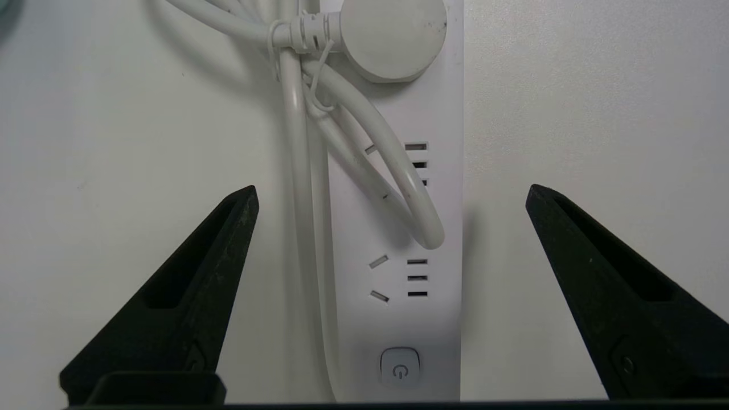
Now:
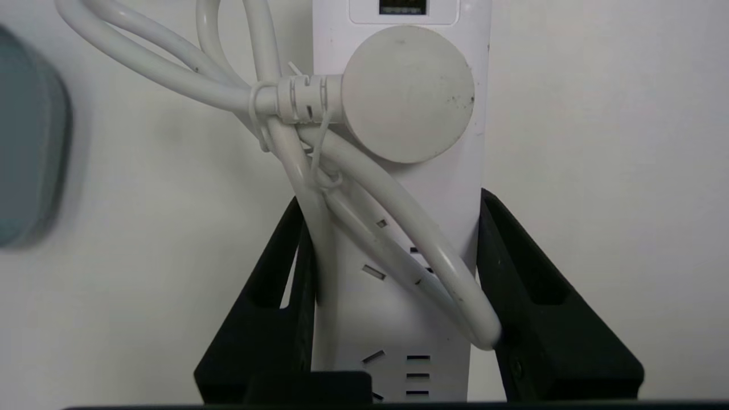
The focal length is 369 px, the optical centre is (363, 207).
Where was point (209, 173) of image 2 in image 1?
[32, 337]
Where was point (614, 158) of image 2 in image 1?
[471, 238]
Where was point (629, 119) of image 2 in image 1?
[476, 194]
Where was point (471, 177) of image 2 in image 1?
moved
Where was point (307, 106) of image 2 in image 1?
moved
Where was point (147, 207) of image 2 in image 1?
out of view
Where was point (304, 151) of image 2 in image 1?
moved
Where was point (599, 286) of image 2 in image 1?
[491, 373]
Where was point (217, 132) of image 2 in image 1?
[27, 291]
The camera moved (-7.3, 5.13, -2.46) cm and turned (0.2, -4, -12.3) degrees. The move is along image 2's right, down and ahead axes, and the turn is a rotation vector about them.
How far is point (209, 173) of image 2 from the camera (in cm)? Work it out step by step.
Match in image 1: (32, 337)
Lens distortion: small
Corrected for the turn = (32, 337) rotated by (-0.2, 4, 12.3) degrees = (57, 264)
Shift in x = 57 - 209 = -152 px
Pixels from centre = 57 - 363 = -306 px
Depth = (focal length * move right - pixels from centre * move ahead) / shift = (369 * (-7.3) - (-306) * (-2.46)) / (-152) = (-2693.7 - 752.76) / (-152) = -3446.46 / (-152) = 22.7 cm
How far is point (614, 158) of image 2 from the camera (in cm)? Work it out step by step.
Match in image 1: (471, 238)
Lens distortion: small
Corrected for the turn = (471, 238) rotated by (-0.2, 4, 12.3) degrees = (490, 266)
Shift in x = 490 - 614 = -124 px
Pixels from centre = 490 - 363 = 127 px
Depth = (focal length * move right - pixels from centre * move ahead) / shift = (369 * (-7.3) - 127 * (-2.46)) / (-124) = (-2693.7 - (-312.42)) / (-124) = -2381.28 / (-124) = 19.2 cm
